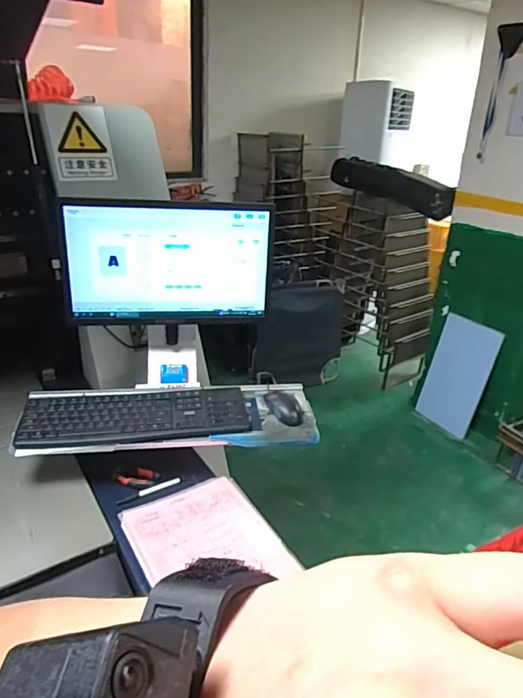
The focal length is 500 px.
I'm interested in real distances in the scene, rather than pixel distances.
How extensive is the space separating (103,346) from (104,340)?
1.4 centimetres

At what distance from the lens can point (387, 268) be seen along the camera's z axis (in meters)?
2.86

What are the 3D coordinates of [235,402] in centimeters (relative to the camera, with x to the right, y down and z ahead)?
(-5.7, 11.5, 108.7)

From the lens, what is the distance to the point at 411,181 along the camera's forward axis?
2.63m

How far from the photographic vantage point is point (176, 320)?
109.6 cm

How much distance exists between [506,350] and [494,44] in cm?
142.8

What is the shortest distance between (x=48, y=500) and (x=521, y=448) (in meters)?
2.15

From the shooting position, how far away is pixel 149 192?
1355 millimetres

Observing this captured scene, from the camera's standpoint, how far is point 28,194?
1.44 m

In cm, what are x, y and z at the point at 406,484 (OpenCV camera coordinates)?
(71.0, 66.2, 244.2)

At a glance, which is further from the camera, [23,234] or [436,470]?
[436,470]

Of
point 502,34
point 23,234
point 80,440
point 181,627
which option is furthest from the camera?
point 502,34

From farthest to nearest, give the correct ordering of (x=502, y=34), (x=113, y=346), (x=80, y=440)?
(x=502, y=34)
(x=113, y=346)
(x=80, y=440)

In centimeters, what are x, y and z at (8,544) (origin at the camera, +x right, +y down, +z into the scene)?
(-41.3, 31.9, 82.8)

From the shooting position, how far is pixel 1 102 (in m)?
1.25

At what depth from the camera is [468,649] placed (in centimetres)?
10.3

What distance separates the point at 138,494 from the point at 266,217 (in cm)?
62.0

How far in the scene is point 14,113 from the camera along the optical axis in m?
1.22

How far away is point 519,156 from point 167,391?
2.03 metres

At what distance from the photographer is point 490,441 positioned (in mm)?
2679

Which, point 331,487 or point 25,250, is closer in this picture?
point 25,250

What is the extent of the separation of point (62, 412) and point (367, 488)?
175.2 centimetres

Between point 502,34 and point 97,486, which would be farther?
point 502,34
